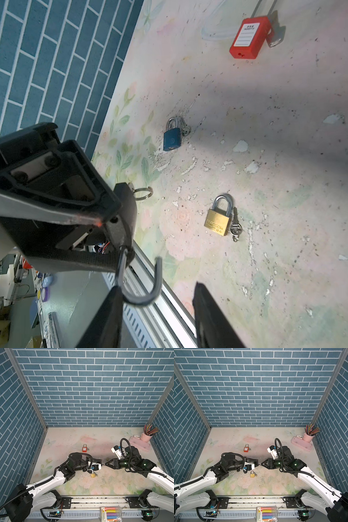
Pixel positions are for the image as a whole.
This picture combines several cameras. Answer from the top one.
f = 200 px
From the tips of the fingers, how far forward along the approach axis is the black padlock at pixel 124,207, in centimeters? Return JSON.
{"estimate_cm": 3.7}
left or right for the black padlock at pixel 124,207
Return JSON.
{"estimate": "left"}
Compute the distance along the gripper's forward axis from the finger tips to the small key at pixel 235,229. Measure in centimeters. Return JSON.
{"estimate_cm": 15.4}
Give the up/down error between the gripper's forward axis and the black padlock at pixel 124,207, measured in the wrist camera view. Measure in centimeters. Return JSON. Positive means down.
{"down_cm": -2.2}
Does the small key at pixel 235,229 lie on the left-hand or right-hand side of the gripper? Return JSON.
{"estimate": "right"}
